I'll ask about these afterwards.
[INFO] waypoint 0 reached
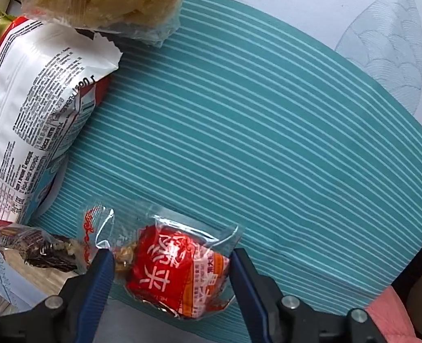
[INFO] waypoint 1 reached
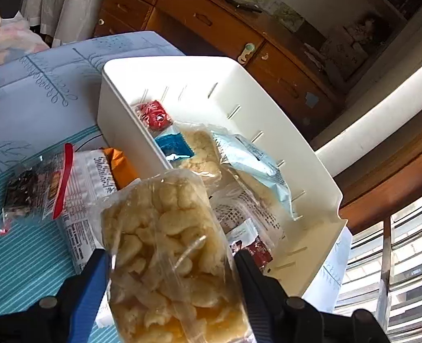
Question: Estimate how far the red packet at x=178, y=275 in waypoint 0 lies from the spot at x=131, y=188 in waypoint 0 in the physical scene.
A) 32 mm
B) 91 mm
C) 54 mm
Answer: C

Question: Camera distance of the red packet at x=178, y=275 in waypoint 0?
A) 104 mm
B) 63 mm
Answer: A

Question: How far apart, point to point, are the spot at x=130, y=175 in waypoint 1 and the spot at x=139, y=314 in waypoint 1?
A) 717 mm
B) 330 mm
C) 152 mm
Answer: C

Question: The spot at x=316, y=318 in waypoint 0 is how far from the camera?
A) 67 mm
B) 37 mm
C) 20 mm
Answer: A

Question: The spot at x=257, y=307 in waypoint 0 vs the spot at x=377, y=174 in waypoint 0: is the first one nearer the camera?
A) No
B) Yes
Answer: B

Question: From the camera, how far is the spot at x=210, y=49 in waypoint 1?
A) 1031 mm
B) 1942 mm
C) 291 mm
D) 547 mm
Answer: A

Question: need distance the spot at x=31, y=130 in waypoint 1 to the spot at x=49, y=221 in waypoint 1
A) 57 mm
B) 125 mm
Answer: B

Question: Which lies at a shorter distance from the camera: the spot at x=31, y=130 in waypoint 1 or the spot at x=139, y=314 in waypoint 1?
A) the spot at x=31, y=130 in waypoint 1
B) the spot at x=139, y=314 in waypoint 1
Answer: B

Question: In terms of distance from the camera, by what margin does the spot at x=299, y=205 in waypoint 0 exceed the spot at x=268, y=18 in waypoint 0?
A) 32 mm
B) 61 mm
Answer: A

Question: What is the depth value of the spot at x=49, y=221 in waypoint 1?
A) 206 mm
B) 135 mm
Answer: A

